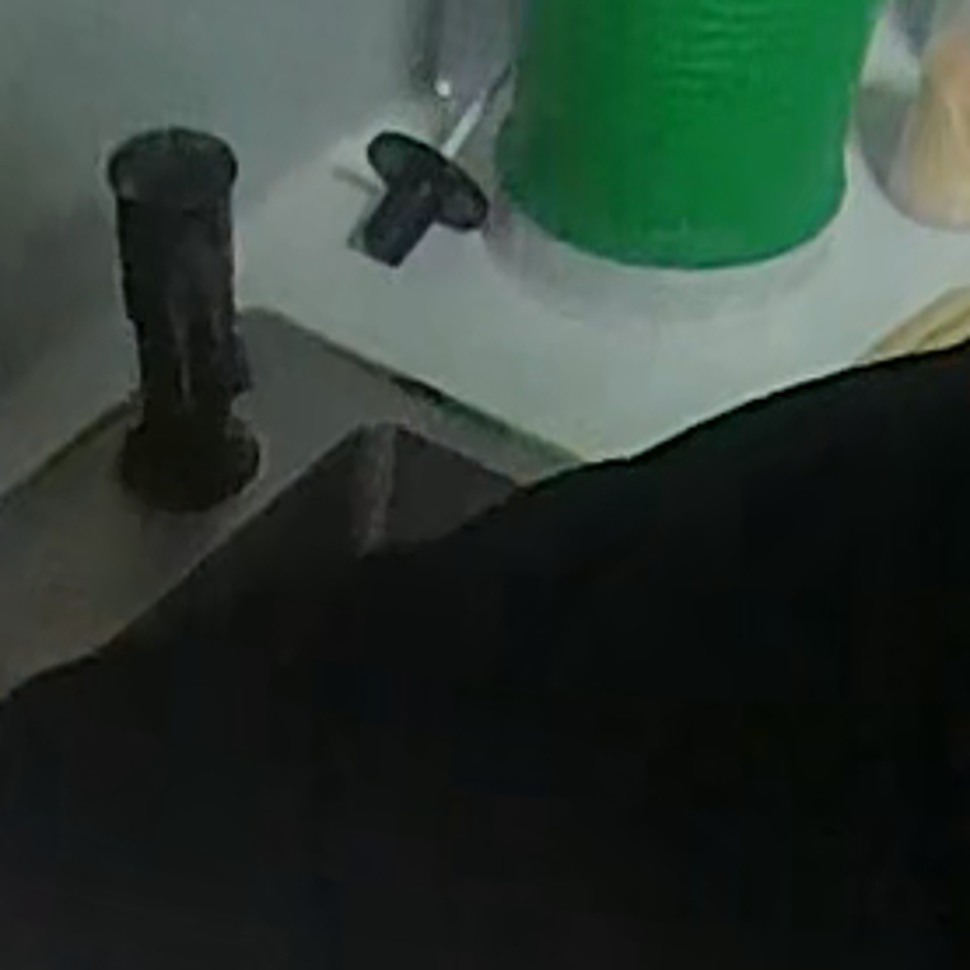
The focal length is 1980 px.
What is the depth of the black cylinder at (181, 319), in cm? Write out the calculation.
Edges: (174, 125), (193, 513)
Real size ≈ 11.6 cm
Apparent size = √((193 − 174)² + (513 − 125)²) = 388 px
Depth = focal length × real size ÷ apparent size = 1980 × 11.6 ÷ 388 = 59.2 cm
